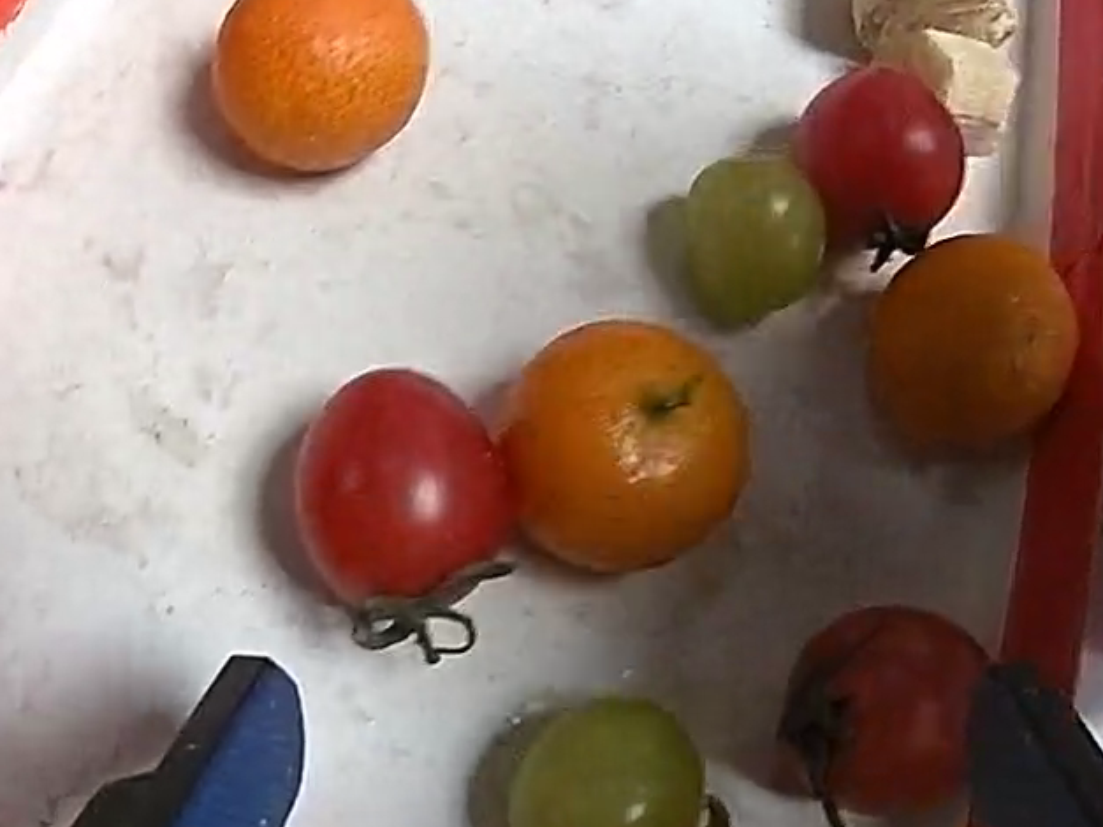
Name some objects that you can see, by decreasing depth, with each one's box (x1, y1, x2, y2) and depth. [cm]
- red tomato: [792, 65, 964, 266]; 17.6 cm
- green grape: [684, 155, 827, 327]; 17.1 cm
- orange fruit: [867, 234, 1078, 450]; 16.4 cm
- orange fruit: [501, 320, 748, 574]; 13.8 cm
- red tomato: [296, 368, 514, 607]; 13.0 cm

